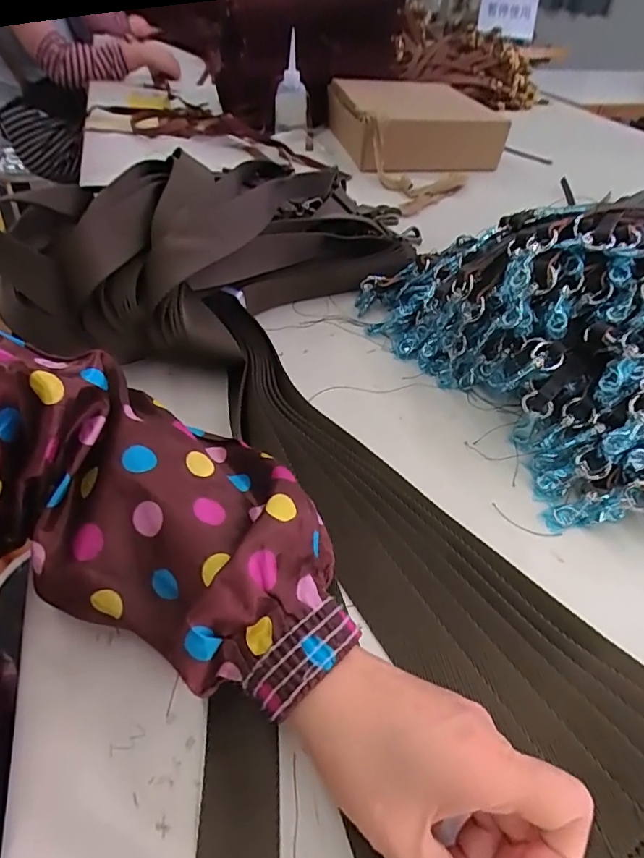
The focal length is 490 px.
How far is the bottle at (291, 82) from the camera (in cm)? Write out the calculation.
Endpoints: (293, 30), (293, 129)
Actual span ≈ 18.6 cm
Span in pixels = 129 - 30 = 99 px
Depth = focal length · actual span / span in pixels = 490 · 18.6 / 99 = 92.1 cm
